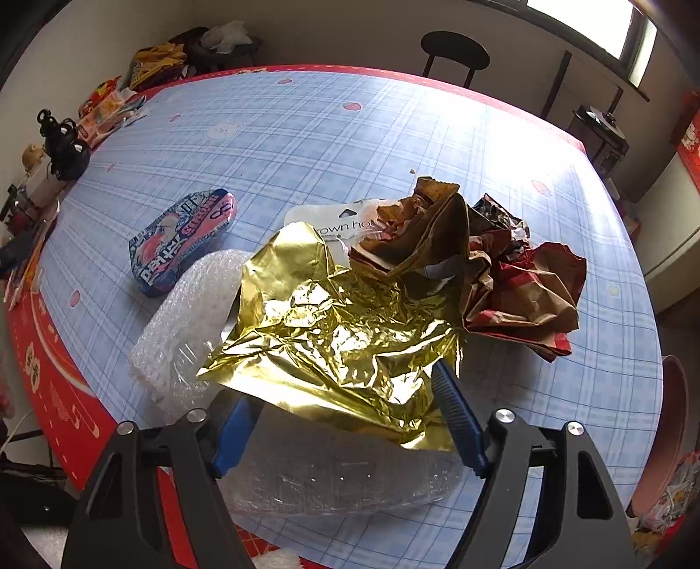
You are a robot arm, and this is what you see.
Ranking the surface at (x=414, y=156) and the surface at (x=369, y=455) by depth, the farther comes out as the surface at (x=414, y=156).
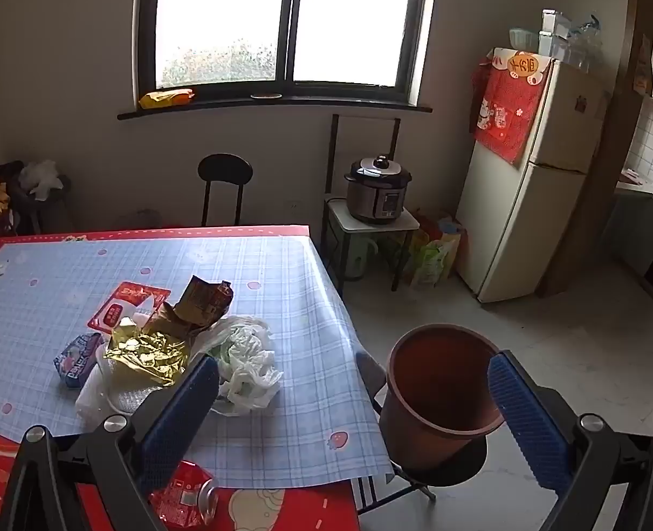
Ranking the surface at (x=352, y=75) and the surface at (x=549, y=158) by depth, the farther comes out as the surface at (x=352, y=75).
